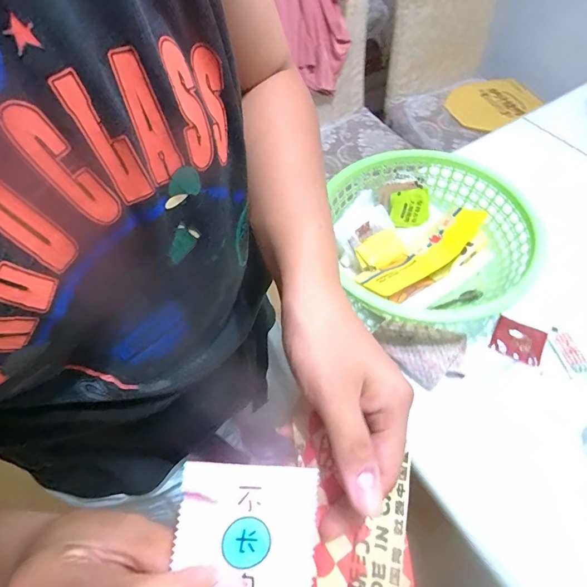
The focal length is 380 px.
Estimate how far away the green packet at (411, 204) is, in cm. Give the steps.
Endpoints: (408, 188), (408, 228)
Real span ≈ 6.9 cm
Apparent span = 228 − 188 = 40 px
Depth = focal length × real span / apparent span = 380 × 6.9 / 40 = 65.5 cm
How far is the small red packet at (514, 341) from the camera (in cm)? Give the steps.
Endpoints: (492, 332), (543, 351)
Real span ≈ 7.9 cm
Apparent span = √((543 − 492)² + (351 − 332)²) = 54 px
Depth = focal length × real span / apparent span = 380 × 7.9 / 54 = 55.6 cm
